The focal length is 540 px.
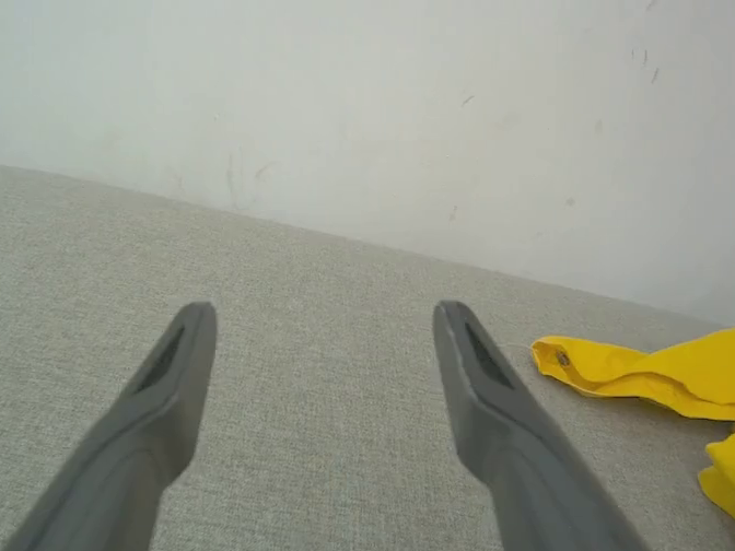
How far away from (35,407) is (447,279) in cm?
29.8

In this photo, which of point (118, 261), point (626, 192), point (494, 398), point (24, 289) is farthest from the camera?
point (626, 192)

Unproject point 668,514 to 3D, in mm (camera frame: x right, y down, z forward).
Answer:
(146, 116, 272)

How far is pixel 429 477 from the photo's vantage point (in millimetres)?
251

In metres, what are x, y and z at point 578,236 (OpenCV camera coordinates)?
(0.242, -0.045, 0.633)

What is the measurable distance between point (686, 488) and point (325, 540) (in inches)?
7.75

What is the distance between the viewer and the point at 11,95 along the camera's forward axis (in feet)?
1.795

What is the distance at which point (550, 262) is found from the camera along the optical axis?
2.138 ft

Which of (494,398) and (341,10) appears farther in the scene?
(341,10)

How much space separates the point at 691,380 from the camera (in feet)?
1.016

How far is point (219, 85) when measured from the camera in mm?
544

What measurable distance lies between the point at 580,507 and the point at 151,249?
0.350 meters

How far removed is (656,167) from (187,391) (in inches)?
24.63

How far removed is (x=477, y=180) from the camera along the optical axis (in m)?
0.598

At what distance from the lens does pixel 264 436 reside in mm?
246

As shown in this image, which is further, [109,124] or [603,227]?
[603,227]

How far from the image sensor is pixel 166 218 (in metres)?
0.420

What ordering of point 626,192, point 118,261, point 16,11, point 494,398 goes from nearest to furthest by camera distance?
point 494,398 → point 118,261 → point 16,11 → point 626,192

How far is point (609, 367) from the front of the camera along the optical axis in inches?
12.72

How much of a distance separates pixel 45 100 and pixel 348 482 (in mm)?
539

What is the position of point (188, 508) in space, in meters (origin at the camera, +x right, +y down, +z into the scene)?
(-0.070, 0.091, 0.211)

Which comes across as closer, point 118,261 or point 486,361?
point 486,361

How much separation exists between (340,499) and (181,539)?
6.5 cm
